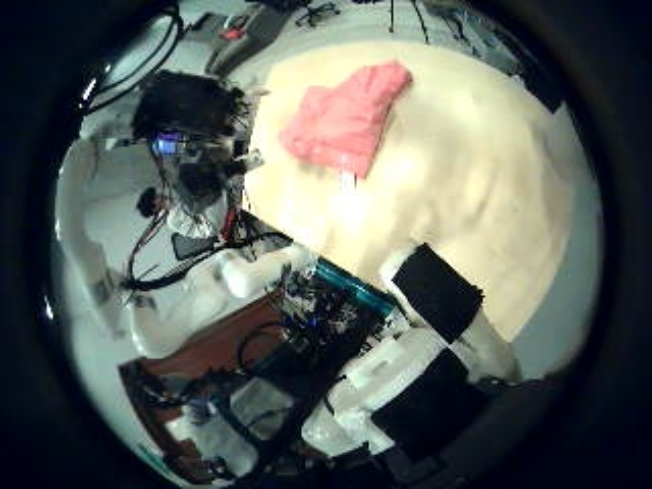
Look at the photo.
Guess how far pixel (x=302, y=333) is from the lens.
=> approx. 32.4 centimetres
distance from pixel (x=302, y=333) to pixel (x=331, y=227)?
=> approx. 30.6 centimetres
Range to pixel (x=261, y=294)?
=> approx. 174.2 centimetres
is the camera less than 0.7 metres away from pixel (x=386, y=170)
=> yes
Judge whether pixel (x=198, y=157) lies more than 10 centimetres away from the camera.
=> yes
